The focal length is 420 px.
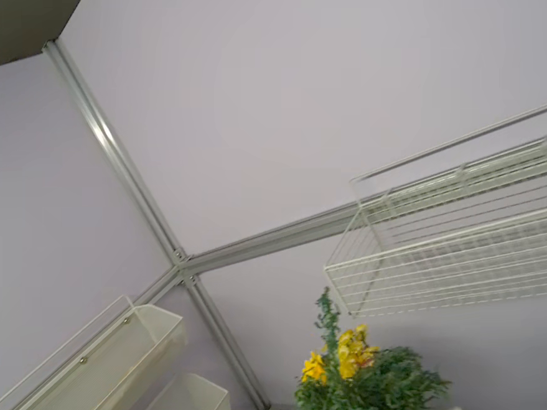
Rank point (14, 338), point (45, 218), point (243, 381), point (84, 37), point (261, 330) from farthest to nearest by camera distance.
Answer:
point (243, 381)
point (261, 330)
point (84, 37)
point (45, 218)
point (14, 338)

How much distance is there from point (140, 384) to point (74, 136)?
500mm

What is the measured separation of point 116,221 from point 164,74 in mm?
311

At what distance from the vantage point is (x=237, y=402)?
0.993 metres

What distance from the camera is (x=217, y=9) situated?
0.660 metres

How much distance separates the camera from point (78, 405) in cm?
69.3

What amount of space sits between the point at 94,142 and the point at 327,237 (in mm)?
537

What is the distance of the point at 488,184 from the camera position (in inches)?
22.10

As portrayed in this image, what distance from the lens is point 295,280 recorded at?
0.817 metres

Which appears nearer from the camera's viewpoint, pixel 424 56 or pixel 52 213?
pixel 424 56

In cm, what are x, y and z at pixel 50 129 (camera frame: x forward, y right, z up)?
(81.5, -46.2, 14.6)

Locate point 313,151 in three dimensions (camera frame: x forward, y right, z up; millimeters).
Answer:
(682, 56, 77)

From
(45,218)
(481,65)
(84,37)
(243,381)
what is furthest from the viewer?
(243,381)

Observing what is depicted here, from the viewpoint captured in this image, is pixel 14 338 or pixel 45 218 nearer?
pixel 14 338

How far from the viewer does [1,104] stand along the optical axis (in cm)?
75.3

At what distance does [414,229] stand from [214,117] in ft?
1.224

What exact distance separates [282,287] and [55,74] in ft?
2.091

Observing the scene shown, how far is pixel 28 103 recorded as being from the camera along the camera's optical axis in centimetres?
79.4

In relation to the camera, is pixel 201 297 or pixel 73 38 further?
pixel 201 297

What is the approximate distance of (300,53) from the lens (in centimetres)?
62.6

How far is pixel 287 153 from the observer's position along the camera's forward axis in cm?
70.5

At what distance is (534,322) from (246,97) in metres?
0.527

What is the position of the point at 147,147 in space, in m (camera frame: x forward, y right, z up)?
(0.870, -0.272, 0.113)
